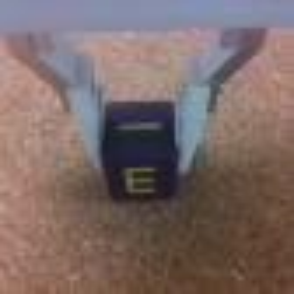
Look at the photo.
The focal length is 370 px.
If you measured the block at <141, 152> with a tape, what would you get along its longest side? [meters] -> Maybe 0.050 m.
